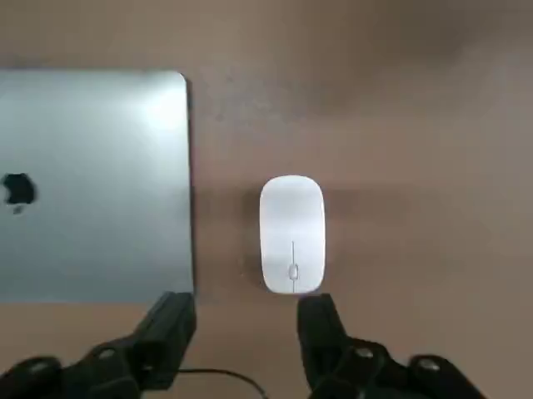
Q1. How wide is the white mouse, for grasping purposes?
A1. 2.3 inches

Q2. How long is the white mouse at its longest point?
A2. 4.4 inches

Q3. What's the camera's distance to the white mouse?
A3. 11.4 inches

